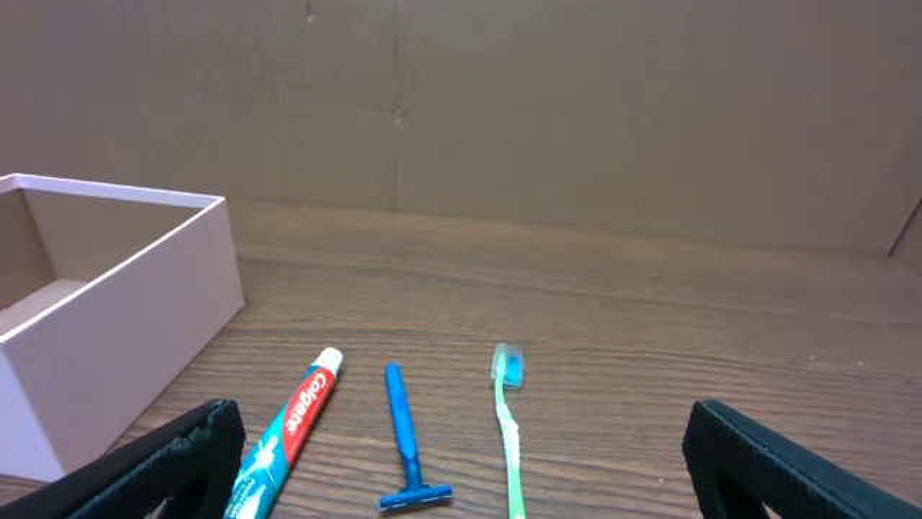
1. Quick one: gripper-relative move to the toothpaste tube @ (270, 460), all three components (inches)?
left: 4.2; down: 5.7; forward: 4.8
